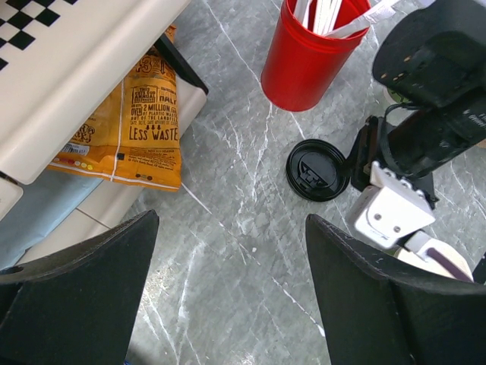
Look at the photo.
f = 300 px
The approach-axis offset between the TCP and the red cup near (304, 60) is 275 mm.
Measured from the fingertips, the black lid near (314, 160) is 312 mm away.
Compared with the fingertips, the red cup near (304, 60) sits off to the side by 81 mm right.
